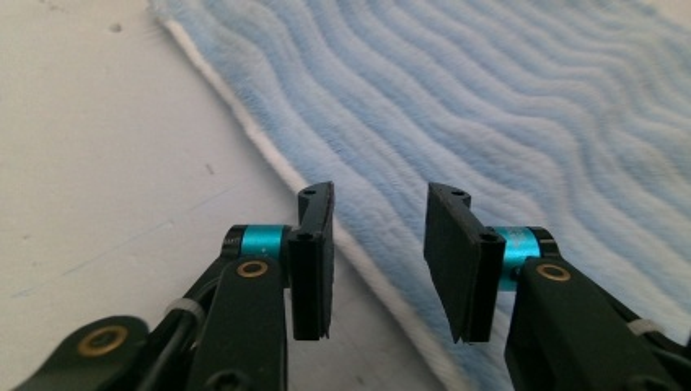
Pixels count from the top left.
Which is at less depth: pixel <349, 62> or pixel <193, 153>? pixel <193, 153>
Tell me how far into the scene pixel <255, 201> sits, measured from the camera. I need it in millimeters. 127
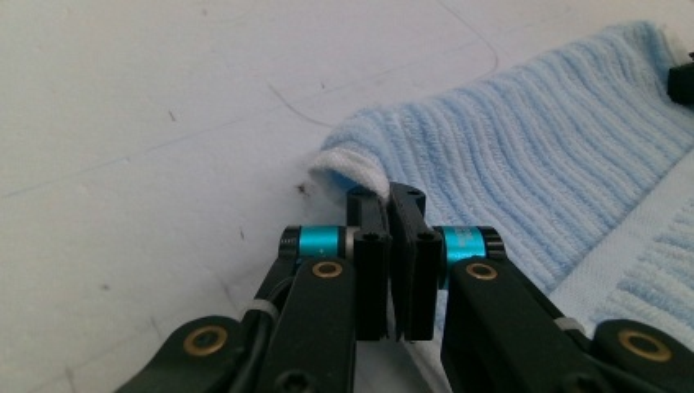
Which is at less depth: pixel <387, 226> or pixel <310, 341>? pixel <310, 341>
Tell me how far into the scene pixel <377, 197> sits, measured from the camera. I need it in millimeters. 99
